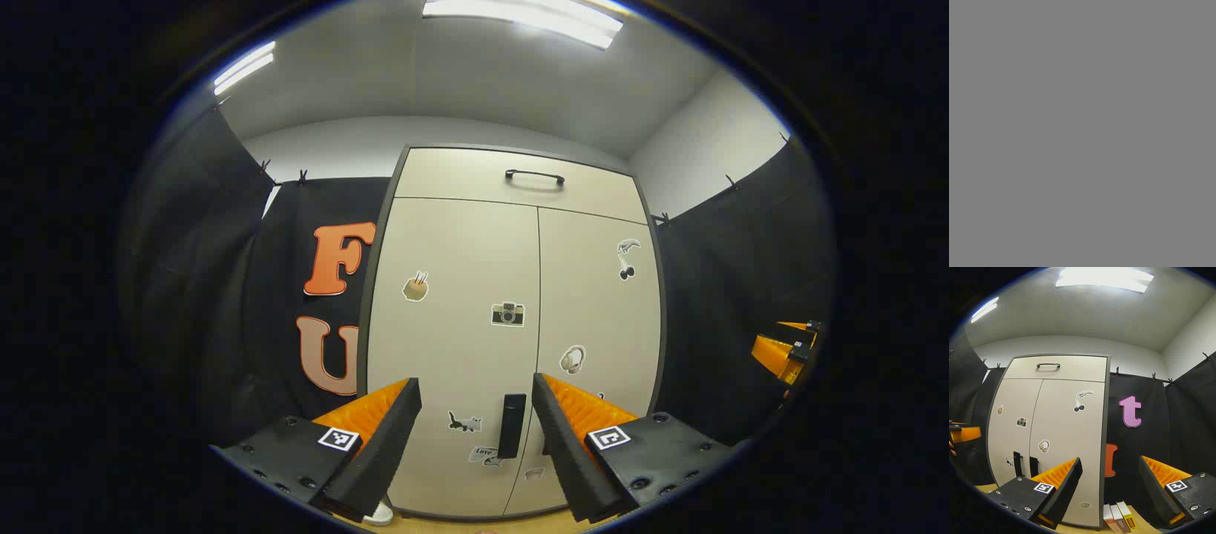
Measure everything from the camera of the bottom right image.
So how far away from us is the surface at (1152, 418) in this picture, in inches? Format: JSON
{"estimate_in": 30.3}

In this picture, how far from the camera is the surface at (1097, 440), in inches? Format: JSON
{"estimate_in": 13.8}

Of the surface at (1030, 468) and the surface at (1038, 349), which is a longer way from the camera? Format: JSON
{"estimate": "surface at (1038, 349)"}

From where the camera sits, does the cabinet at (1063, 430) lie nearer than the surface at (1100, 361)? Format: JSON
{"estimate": true}

